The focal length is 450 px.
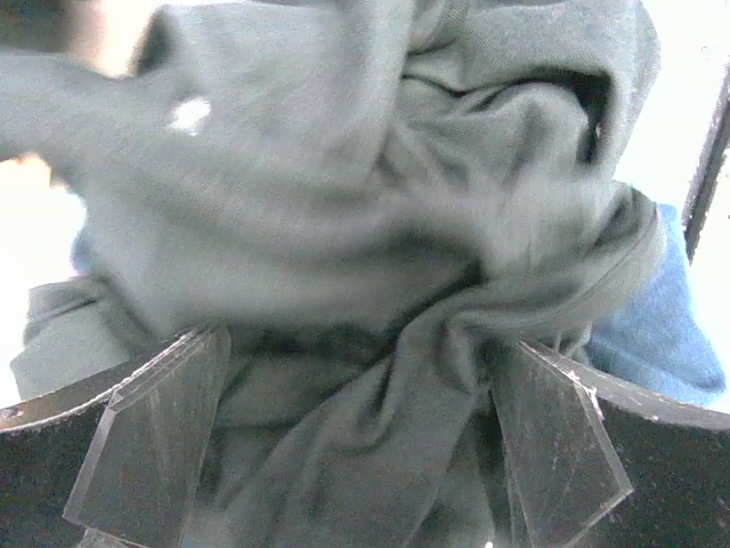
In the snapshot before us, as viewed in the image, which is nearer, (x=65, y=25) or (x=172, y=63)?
(x=172, y=63)

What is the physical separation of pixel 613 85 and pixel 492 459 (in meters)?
0.110

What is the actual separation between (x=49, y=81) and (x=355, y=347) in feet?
0.356

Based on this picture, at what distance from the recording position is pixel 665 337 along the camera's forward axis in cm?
13.8

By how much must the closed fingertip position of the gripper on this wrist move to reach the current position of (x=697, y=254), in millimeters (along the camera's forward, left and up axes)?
(94, -186, 31)

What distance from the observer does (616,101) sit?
0.115m

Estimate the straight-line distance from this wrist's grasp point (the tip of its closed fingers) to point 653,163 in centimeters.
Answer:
21.6

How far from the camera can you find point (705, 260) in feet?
0.795

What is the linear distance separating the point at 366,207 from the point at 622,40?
0.268 ft

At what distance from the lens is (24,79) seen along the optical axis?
0.115 m

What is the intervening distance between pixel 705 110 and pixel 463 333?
0.769ft

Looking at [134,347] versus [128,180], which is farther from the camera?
[134,347]

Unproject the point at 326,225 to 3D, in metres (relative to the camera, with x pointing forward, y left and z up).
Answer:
(0.108, 0.009, 0.012)

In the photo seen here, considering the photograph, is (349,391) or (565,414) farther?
(349,391)

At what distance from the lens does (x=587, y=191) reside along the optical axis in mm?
111

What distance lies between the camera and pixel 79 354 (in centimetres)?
14.1

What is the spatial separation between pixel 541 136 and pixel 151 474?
0.120m

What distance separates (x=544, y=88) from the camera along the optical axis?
116mm

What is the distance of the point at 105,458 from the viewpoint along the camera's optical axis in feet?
0.255

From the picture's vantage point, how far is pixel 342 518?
0.125 meters

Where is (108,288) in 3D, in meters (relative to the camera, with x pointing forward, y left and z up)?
(0.143, 0.083, -0.004)

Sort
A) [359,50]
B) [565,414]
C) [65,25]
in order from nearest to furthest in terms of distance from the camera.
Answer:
[565,414], [359,50], [65,25]

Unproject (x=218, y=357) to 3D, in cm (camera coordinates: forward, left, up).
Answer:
(13.1, 4.3, -2.4)

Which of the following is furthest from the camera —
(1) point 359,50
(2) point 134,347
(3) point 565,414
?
(2) point 134,347

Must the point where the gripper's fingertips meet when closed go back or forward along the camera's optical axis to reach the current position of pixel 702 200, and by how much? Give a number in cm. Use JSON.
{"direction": "forward", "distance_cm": 9.8}

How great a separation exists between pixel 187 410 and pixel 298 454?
33mm

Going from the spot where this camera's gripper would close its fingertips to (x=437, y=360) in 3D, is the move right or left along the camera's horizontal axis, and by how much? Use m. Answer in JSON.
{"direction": "right", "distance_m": 0.023}
